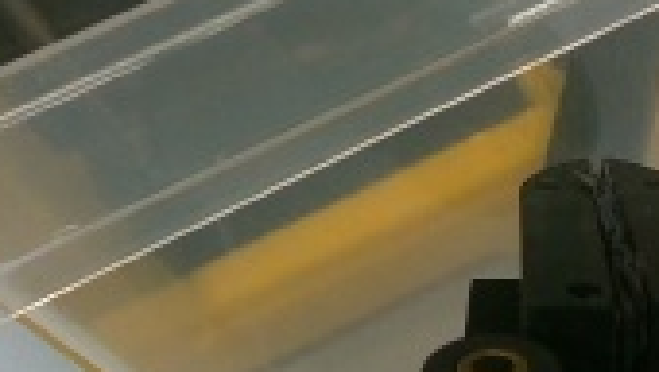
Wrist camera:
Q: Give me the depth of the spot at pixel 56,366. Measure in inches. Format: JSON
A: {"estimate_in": 7.5}
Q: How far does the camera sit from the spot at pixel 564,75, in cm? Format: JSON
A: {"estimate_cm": 9.6}
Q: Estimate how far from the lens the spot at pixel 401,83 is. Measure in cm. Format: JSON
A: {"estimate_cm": 9.0}
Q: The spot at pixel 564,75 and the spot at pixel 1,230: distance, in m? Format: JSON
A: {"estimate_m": 0.061}
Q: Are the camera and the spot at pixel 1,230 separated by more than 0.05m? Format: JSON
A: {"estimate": true}
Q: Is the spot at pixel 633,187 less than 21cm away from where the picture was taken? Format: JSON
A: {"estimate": true}
